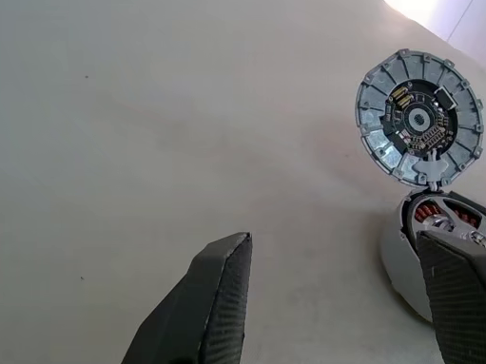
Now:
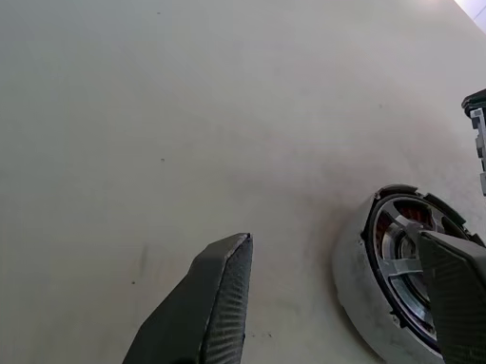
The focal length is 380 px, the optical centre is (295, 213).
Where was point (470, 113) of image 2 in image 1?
moved
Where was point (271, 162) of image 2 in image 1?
hidden
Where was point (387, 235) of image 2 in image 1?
moved
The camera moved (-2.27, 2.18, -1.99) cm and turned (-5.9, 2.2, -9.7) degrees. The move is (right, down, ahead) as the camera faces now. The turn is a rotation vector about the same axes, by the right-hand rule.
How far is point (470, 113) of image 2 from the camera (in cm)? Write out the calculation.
Same point in image 1: it moved, so can't triangulate
Depth ≈ 20.2 cm
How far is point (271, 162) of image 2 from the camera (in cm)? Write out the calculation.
Same point in image 1: hidden, so can't triangulate
Depth ≈ 20.2 cm
